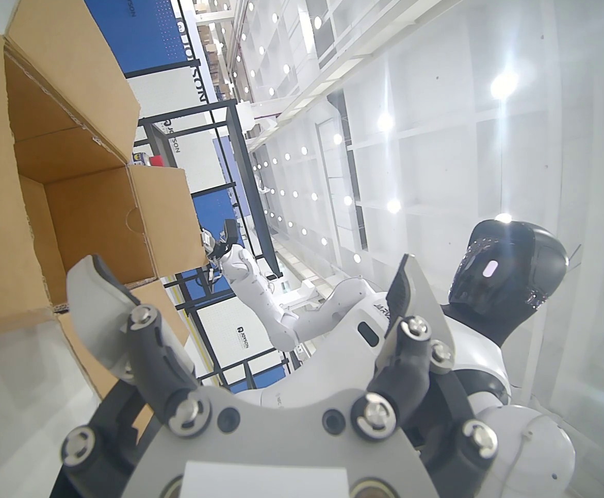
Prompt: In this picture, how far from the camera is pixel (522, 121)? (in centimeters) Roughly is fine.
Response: Around 245 centimeters.

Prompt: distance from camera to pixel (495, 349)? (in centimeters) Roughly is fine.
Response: Maybe 48 centimeters.

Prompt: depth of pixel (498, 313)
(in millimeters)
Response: About 509 millimeters.

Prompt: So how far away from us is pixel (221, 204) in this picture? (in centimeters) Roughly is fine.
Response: Depth: 299 centimeters.

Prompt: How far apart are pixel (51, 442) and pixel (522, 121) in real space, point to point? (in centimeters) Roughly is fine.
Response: Just about 367 centimeters.

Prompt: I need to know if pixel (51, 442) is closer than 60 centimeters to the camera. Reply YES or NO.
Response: YES.

